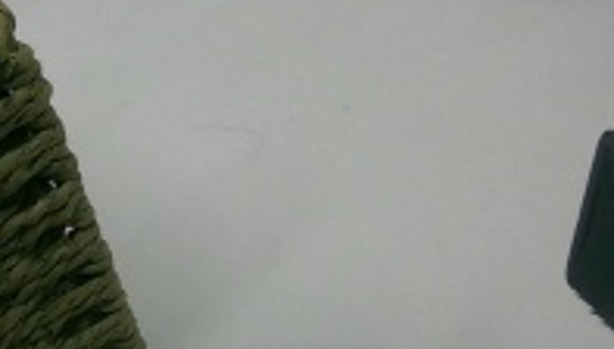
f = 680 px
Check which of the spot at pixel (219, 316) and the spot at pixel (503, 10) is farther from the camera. the spot at pixel (503, 10)
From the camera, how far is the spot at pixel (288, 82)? 11.9 in
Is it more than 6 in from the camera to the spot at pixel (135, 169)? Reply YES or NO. YES
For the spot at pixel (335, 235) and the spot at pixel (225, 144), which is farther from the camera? the spot at pixel (225, 144)
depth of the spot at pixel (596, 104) 10.8 in
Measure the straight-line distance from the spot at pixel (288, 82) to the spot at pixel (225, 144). 1.9 in
